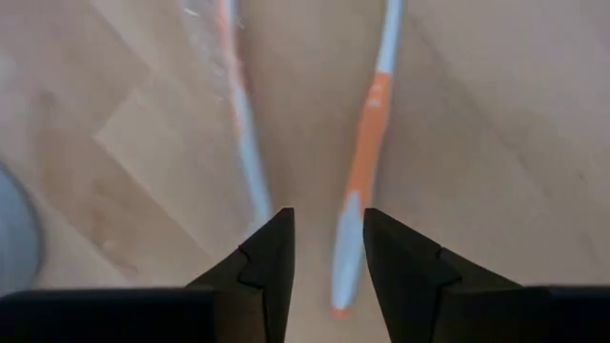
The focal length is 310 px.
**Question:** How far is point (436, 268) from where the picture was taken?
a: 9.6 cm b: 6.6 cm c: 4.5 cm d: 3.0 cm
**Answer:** b

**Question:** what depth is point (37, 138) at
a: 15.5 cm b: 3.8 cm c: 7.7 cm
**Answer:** a

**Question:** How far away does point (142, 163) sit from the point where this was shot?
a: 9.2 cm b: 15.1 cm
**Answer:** b

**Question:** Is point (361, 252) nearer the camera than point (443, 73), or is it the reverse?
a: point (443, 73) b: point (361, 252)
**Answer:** a

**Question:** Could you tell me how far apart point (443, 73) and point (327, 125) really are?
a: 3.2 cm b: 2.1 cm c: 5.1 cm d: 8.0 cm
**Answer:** c

